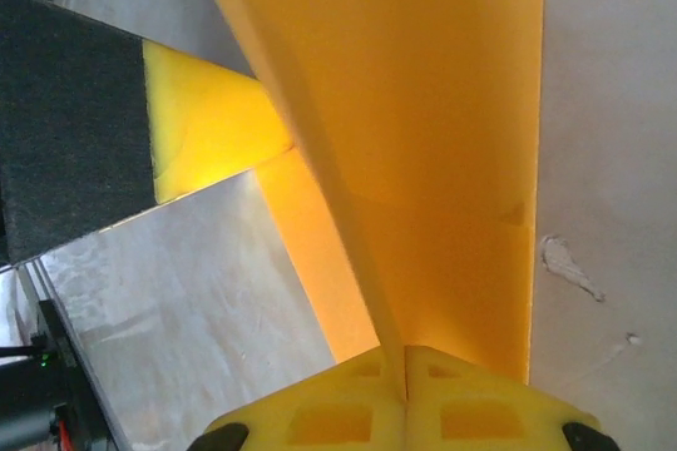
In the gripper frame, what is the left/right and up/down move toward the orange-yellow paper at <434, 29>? 0.6 centimeters to the right, then 5.8 centimeters up
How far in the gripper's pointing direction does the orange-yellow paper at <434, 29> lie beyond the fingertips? 3.0 centimeters
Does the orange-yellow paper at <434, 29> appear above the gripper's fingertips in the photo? yes
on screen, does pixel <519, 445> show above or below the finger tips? below
